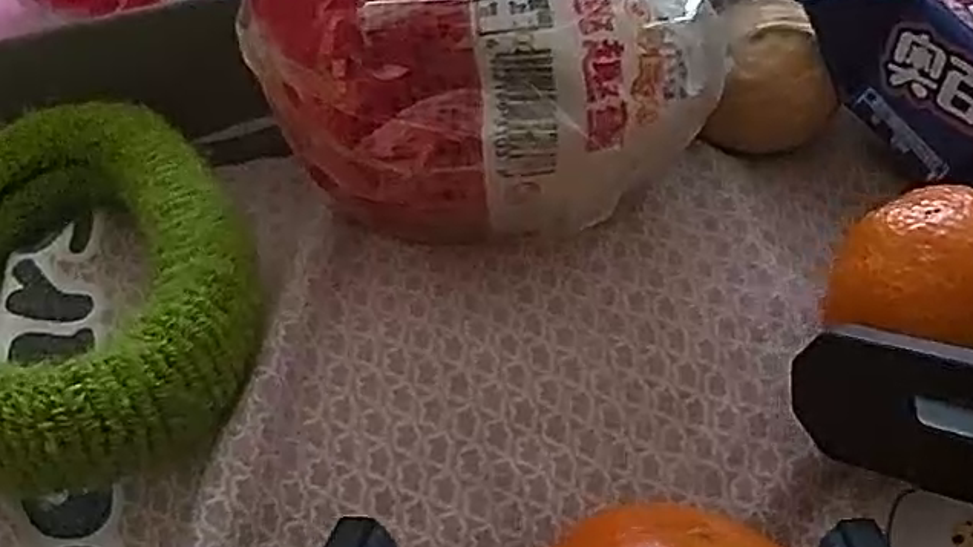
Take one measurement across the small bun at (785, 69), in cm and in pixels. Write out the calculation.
True span ≈ 3.1 cm
Edge pixels: (759, 157), (805, 7)
Span in pixels = √((805 − 759)² + (157 − 7)²) = 157 px
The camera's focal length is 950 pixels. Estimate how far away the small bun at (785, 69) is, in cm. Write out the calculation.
Depth = focal length × true span / span in pixels = 950 × 3.1 / 157 = 18.8 cm
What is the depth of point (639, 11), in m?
0.14
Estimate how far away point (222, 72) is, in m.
0.16
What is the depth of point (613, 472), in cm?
13.6
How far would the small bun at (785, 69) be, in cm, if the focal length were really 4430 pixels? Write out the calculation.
Depth = focal length × true span / span in pixels = 4430 × 3.1 / 157 = 87.5 cm
